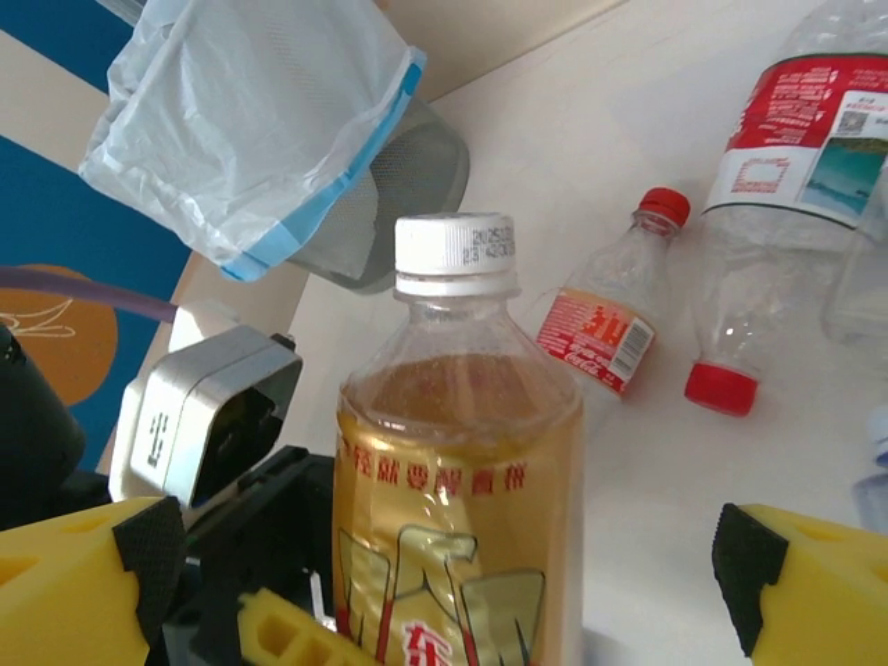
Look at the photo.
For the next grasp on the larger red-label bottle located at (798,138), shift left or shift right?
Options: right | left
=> right
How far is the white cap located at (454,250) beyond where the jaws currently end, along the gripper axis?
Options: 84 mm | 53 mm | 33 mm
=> 53 mm
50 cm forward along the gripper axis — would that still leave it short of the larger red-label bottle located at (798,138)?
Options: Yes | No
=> No
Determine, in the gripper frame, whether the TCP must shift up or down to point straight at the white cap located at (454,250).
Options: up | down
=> up
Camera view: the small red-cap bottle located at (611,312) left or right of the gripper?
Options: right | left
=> right
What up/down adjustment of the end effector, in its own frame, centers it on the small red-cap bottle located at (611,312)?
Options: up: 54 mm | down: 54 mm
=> down: 54 mm
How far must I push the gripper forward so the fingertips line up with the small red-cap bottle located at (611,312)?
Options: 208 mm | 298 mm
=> 208 mm
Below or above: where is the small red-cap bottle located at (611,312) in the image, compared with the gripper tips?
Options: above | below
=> above
